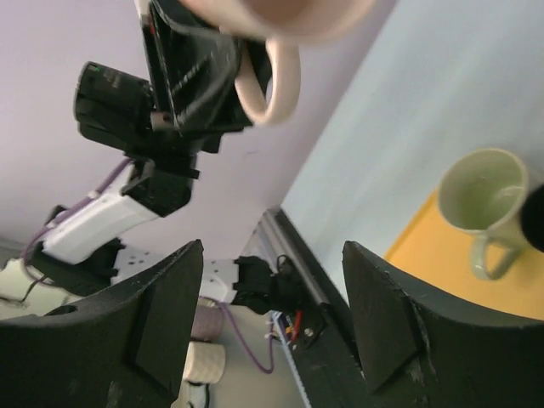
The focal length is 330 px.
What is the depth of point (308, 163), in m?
0.815
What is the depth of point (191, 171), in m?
0.359
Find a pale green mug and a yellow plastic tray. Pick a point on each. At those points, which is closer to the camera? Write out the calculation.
Pale green mug: at (484, 190), depth: about 37.0 cm
Yellow plastic tray: at (429, 251), depth: about 44.4 cm
Compare the depths: 37.0 < 44.4
Closer to the camera: pale green mug
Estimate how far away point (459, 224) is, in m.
0.338
